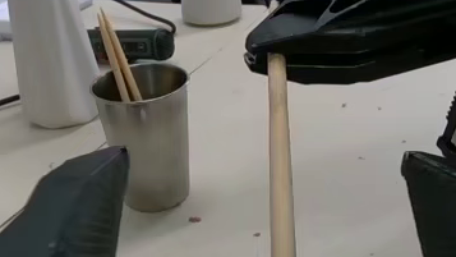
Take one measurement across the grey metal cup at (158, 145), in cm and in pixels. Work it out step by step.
True size ≈ 10.2 cm
Opposite edges: (135, 66), (175, 205)
Size in the image = √((175 − 135)² + (205 − 66)²) = 145 px
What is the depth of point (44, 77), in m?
0.453
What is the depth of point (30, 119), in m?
0.471
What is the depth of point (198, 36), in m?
0.690
